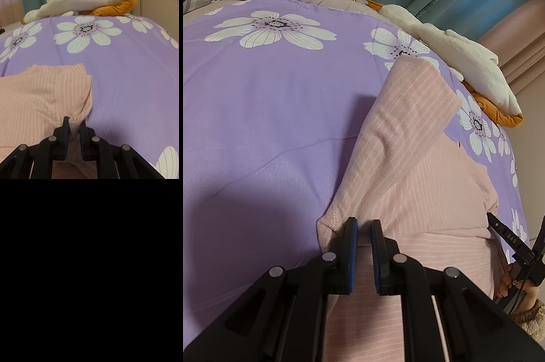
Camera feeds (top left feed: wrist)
- The purple flowered bed cover near column 131, row 81 closer than the spot at pixel column 86, row 31?
- Yes
- Can you tell how far the spot at pixel column 48, row 36 is from the camera?
- 11.4 inches, roughly.
- Compute the depth of the spot at pixel column 19, row 41 in camera coordinates.
- 12.1 inches, roughly.
- At what distance from the camera does the spot at pixel column 11, row 63 appear?
- I'd say 8.7 inches.
- How far away from the viewer does the spot at pixel column 62, row 89 sit?
- The spot at pixel column 62, row 89 sits about 5.0 inches away.
